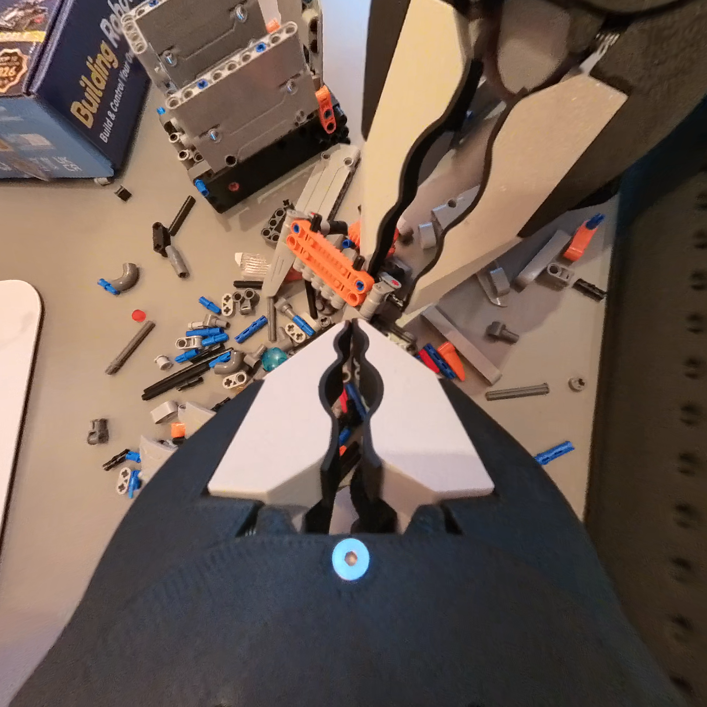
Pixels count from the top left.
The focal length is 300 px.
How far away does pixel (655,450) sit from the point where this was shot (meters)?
Pixel (655,450) appears at a camera distance of 0.13 m.
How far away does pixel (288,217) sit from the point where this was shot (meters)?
Pixel (288,217) appears at a camera distance of 0.16 m.
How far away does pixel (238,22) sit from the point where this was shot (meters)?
Pixel (238,22) appears at a camera distance of 0.17 m.
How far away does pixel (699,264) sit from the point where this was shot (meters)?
Pixel (699,264) appears at a camera distance of 0.14 m.
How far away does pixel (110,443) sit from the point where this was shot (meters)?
Pixel (110,443) appears at a camera distance of 0.19 m.
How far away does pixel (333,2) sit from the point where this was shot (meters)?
Pixel (333,2) appears at a camera distance of 0.23 m.
